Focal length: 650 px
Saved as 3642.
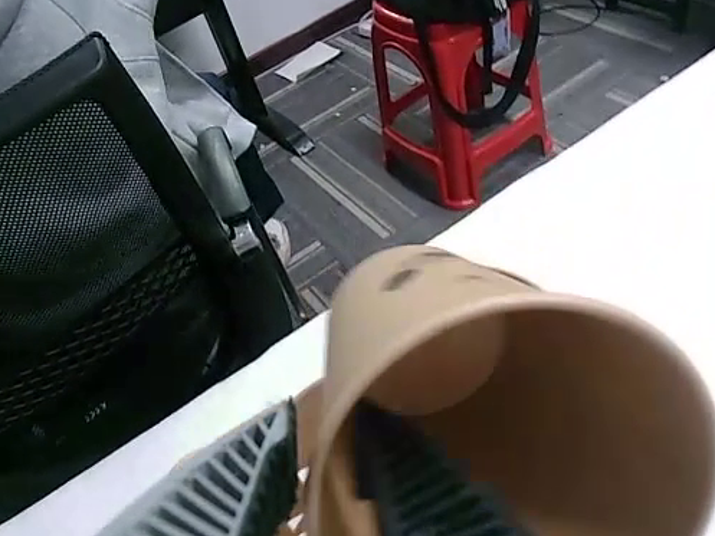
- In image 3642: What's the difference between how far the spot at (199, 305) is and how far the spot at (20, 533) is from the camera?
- about 0.277 meters
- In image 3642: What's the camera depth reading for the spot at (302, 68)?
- about 1.954 meters
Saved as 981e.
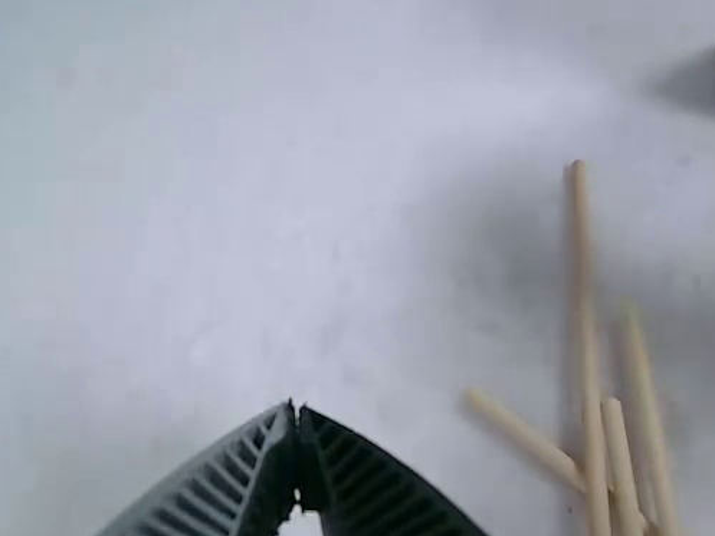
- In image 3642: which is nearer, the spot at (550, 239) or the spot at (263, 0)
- the spot at (550, 239)
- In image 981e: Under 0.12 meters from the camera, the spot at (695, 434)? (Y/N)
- N
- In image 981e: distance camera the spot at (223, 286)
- about 0.222 meters
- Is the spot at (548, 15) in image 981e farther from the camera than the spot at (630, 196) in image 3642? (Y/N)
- N
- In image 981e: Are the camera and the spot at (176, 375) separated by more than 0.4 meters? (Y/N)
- N
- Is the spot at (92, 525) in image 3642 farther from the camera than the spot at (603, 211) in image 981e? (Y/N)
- Y
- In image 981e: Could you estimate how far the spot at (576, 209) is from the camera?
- about 0.222 meters
